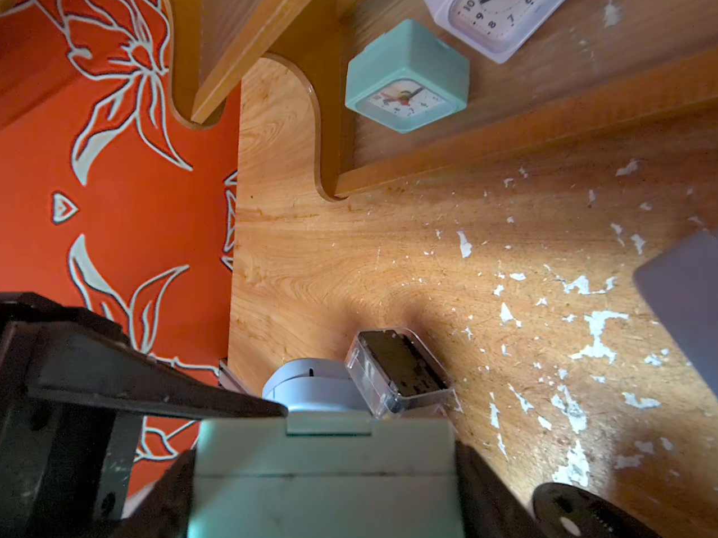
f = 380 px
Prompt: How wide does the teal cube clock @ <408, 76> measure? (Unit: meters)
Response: about 0.07 meters

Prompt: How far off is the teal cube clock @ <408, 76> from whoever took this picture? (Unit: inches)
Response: about 9 inches

